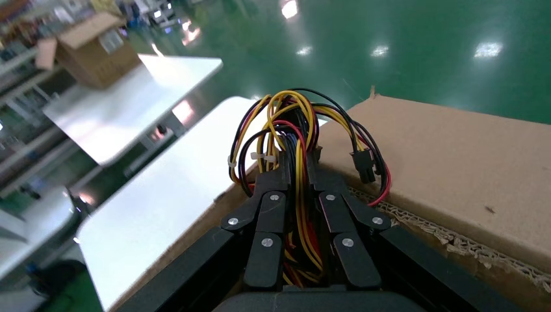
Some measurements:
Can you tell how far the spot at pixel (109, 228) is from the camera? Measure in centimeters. Depth: 68.6 cm.
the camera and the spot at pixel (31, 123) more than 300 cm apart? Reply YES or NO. NO
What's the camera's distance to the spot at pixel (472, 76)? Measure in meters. I'd say 1.484 m.
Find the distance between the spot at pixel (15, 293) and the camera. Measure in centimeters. About 134.7 cm from the camera.
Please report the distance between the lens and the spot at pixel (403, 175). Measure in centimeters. The spot at pixel (403, 175) sits about 18.2 cm away.
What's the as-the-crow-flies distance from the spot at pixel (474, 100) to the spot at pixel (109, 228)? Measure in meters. Around 1.599 m, point to point.
